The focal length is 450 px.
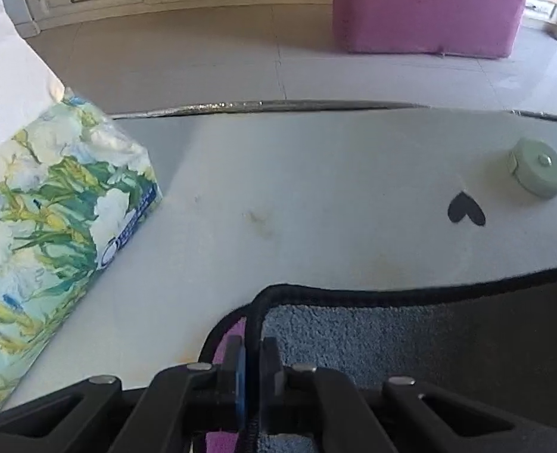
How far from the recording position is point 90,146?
0.665 feet

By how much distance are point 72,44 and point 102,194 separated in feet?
5.495

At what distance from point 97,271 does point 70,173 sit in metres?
0.059

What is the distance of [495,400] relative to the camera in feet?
0.678

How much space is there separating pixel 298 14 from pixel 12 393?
174.4 centimetres

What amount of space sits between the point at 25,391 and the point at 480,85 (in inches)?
66.65

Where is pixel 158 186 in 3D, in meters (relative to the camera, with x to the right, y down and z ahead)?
(-0.071, -0.024, 0.258)

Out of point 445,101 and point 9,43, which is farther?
point 445,101

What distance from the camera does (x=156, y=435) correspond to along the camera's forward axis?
2.69 inches

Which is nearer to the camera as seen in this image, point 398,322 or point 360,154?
point 398,322

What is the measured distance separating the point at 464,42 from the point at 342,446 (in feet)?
5.831

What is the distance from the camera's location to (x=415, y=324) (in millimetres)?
228

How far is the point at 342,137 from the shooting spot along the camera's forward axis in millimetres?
304

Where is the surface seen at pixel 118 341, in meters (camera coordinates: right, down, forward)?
(-0.086, 0.062, 0.223)

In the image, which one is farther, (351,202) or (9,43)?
(351,202)

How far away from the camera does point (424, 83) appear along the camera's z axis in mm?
1470

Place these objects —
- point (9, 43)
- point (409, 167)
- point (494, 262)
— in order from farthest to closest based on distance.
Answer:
point (409, 167) > point (494, 262) > point (9, 43)

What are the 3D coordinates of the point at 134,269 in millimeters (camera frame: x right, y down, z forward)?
(-82, 25, 246)

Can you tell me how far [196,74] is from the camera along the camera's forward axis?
4.695 ft

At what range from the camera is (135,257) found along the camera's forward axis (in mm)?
250

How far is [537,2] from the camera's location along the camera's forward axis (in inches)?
63.78

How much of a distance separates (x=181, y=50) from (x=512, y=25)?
4.215 feet

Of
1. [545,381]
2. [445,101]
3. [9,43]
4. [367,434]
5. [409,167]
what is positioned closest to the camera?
[367,434]
